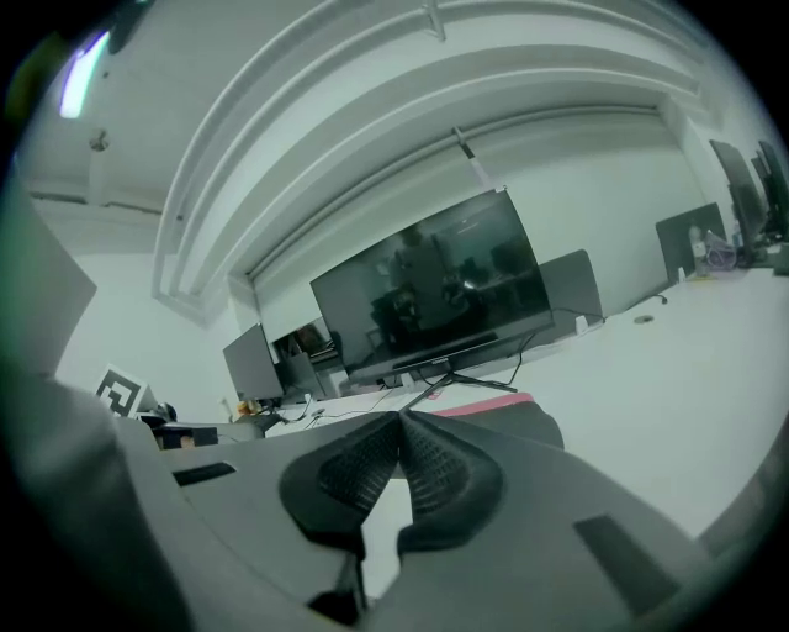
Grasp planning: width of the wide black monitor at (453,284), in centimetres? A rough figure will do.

37 cm

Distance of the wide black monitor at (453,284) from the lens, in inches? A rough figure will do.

18 in

